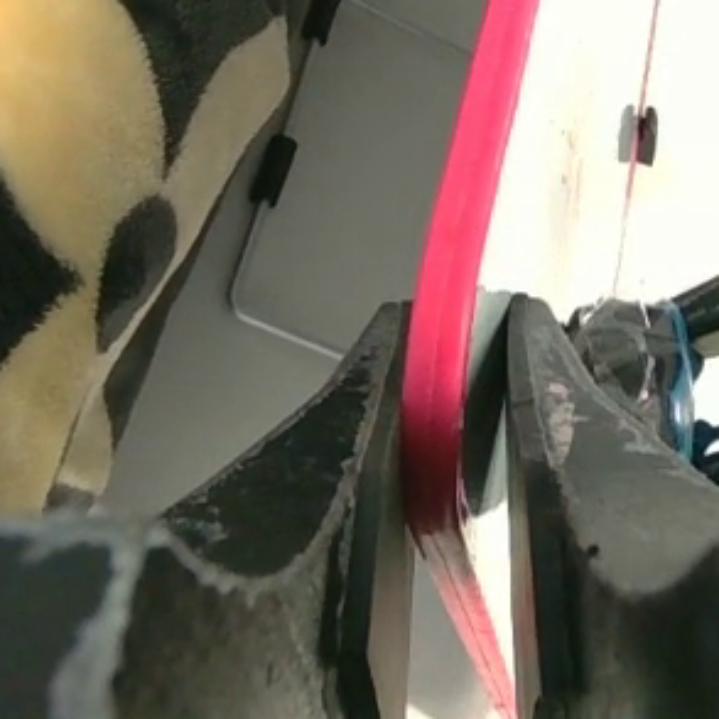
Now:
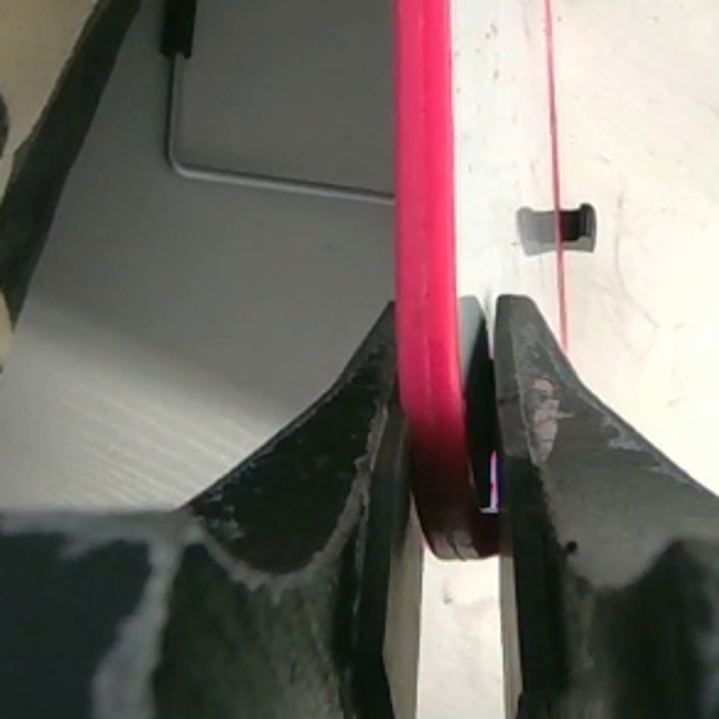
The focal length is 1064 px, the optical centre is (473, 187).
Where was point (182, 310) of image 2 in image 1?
hidden
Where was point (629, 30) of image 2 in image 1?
[676, 214]
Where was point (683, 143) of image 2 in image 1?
out of view
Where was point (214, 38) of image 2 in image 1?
[303, 191]
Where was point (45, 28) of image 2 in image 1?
[215, 161]
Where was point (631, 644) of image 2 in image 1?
on the gripper
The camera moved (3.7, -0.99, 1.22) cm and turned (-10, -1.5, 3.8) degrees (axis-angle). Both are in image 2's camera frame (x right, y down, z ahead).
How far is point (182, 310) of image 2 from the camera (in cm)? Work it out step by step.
Same point in image 1: hidden, so can't triangulate
Depth by eye ≈ 34.1 cm
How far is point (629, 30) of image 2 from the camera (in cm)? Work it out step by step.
Same point in image 1: (676, 214)
Lens distortion: small
Corrected for the turn = (676, 214) rotated by (10, 1.5, -3.8) degrees = (703, 12)
Parallax in x = 703 - 629 = 74 px
Pixels from centre = 703 - 473 = 230 px
Depth = (focal length * move right - pixels from centre * move ahead) / parallax = (1064 * 3.7 - 230 * 1.22) / 74 = (3936.8 - 280.6) / 74 = 3656.2 / 74 = 49.4 cm
